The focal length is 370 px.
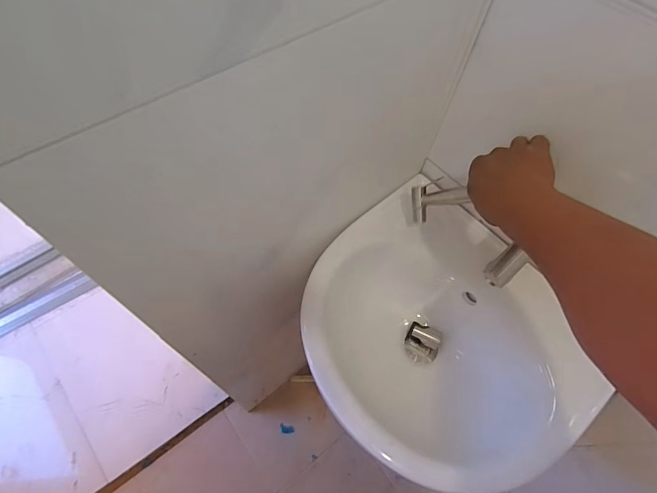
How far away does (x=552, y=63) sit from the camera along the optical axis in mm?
533

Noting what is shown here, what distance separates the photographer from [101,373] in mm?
1166

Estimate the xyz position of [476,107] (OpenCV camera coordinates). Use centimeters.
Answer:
(24.1, -22.6, 61.0)

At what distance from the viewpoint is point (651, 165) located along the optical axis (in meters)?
0.458

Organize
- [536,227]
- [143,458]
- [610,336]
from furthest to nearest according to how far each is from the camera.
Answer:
[143,458]
[536,227]
[610,336]

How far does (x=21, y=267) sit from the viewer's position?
1.255 meters

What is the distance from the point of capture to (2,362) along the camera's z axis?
46.42 inches

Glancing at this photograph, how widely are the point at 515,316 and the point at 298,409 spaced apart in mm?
863

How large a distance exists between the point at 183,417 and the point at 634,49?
132.0cm

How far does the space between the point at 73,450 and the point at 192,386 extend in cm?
36.2

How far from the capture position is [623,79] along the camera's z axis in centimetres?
47.4

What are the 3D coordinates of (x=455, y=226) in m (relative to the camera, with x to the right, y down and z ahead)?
(0.205, -0.032, 0.601)

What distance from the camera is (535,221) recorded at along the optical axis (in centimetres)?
33.4

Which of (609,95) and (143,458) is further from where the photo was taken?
(143,458)

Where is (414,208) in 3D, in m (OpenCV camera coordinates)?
(0.130, -0.058, 0.561)

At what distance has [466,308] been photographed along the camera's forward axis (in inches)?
23.97

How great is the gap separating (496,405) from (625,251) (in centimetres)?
34.7

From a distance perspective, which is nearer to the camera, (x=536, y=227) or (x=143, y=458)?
(x=536, y=227)

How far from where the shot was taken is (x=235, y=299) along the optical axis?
0.549 metres

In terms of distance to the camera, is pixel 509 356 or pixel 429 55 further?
pixel 509 356

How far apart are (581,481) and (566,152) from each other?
99.9cm

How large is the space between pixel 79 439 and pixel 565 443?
4.102 feet

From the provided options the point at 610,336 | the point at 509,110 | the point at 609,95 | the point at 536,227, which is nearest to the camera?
the point at 610,336
